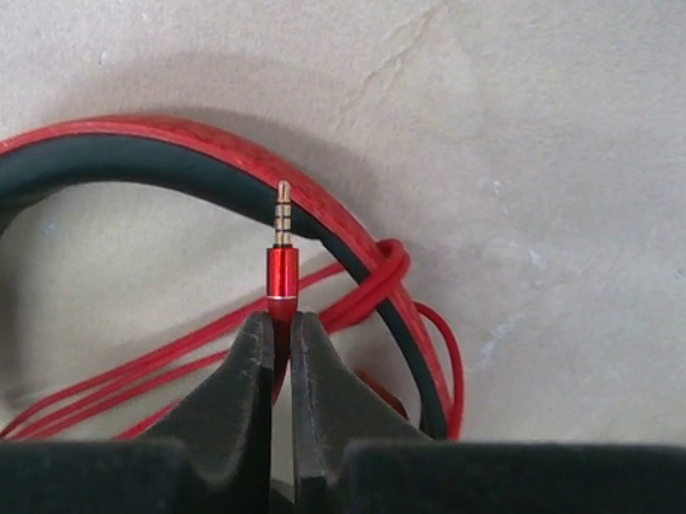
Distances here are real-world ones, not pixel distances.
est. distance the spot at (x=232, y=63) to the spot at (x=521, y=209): 97 mm.
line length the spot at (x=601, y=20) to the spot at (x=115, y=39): 135 mm.
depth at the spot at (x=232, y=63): 184 mm.
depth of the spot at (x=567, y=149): 198 mm.
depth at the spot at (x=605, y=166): 200 mm.
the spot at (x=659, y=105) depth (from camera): 193 mm.
